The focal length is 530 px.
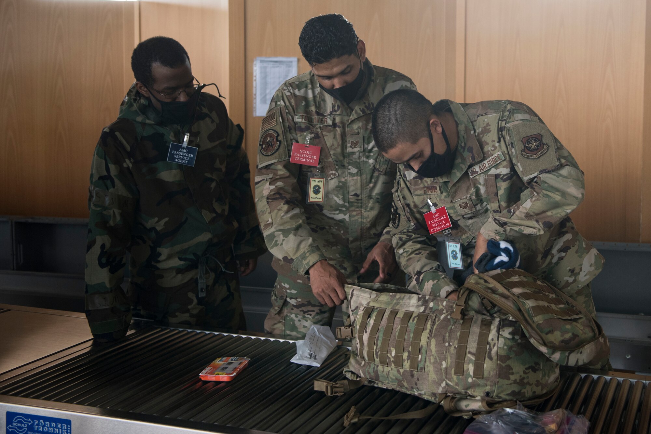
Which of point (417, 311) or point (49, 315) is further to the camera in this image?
point (49, 315)

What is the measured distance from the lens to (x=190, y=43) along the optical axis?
352cm

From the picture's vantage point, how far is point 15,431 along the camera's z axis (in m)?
1.10

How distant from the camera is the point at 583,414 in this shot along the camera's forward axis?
0.99m

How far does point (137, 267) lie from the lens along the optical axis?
187 centimetres

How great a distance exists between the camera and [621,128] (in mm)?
2648

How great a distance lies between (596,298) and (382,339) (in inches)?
75.5

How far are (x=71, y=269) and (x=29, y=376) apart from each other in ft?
8.37

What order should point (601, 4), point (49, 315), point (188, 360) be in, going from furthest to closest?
point (601, 4), point (49, 315), point (188, 360)

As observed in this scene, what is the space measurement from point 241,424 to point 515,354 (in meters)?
0.53

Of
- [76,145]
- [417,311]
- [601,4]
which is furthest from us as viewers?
[76,145]

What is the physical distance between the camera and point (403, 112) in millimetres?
1489

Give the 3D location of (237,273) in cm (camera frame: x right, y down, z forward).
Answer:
(-35, 22, 211)

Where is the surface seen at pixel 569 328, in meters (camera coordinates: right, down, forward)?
(0.47, 0.21, 1.02)

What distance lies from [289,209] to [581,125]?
1.82 metres

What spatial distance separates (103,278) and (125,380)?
507 mm

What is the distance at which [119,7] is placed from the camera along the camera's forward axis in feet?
12.2

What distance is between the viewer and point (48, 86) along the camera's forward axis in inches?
151

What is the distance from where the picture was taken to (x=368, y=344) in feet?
3.80

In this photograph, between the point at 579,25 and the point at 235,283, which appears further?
the point at 579,25

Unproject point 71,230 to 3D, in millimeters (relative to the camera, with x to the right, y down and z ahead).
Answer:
(-1714, 88, 3582)

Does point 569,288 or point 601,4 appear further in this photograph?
point 601,4

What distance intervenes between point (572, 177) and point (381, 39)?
1931 mm
